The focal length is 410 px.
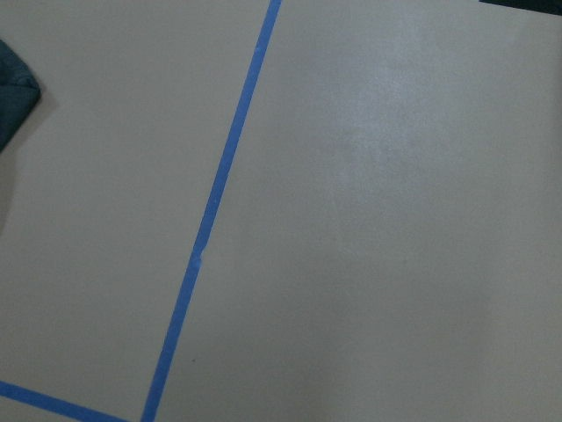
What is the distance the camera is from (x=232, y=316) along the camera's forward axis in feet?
1.005

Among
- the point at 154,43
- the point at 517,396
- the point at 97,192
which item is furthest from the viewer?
the point at 154,43

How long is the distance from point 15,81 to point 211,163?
18.6 centimetres

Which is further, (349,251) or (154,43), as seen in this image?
(154,43)

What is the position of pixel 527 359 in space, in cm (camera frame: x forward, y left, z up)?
(29.0, -17.6, -10.7)

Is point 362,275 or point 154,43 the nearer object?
point 362,275

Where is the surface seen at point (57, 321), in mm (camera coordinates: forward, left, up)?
(312, 173, -86)

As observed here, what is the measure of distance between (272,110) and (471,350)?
240 mm

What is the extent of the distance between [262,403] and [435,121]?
25.6cm

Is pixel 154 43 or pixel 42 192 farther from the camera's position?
pixel 154 43

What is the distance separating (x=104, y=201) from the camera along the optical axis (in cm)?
33.2

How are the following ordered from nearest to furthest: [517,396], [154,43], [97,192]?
1. [517,396]
2. [97,192]
3. [154,43]

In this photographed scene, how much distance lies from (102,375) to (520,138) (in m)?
0.372

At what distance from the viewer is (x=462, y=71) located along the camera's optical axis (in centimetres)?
34.1

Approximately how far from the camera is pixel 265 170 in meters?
0.330

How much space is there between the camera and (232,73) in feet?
1.153

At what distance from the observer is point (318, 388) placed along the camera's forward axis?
292 mm

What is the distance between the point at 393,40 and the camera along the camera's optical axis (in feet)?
1.150

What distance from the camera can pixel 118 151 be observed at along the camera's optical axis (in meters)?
0.341

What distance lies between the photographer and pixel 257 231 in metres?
0.320

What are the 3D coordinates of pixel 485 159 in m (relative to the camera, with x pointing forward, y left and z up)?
(0.323, -0.162, 0.040)

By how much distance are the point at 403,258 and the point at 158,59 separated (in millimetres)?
268

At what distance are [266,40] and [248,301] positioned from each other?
0.734 ft
